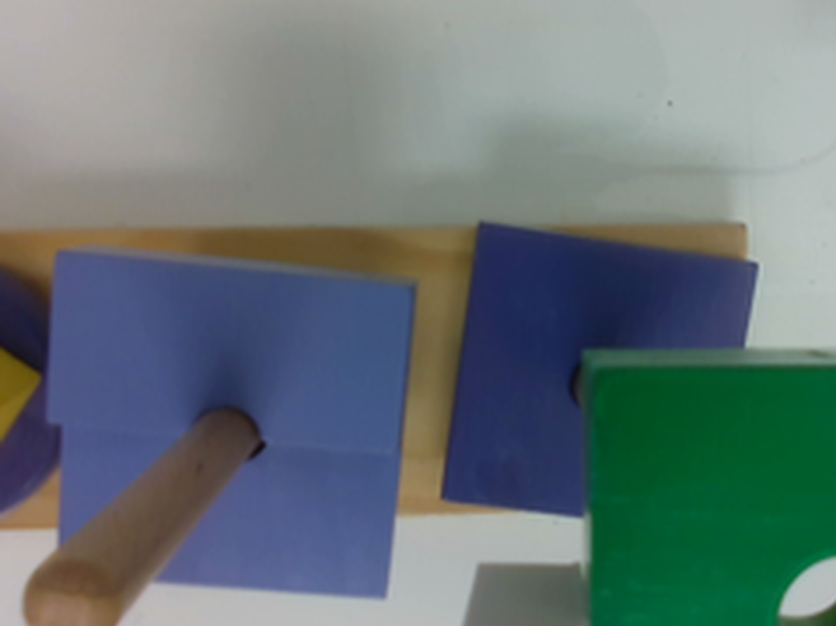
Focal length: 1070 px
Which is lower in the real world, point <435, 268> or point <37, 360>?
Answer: Point <435, 268>.
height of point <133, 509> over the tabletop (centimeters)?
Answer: 15.3cm.
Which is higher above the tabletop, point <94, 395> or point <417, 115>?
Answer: Point <94, 395>.
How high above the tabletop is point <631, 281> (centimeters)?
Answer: 3.4cm.
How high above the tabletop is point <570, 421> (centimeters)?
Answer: 3.3cm.
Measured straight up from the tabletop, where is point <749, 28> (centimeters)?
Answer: 0.0cm.
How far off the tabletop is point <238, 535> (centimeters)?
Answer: 7.9cm.
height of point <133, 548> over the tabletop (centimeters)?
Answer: 16.5cm.
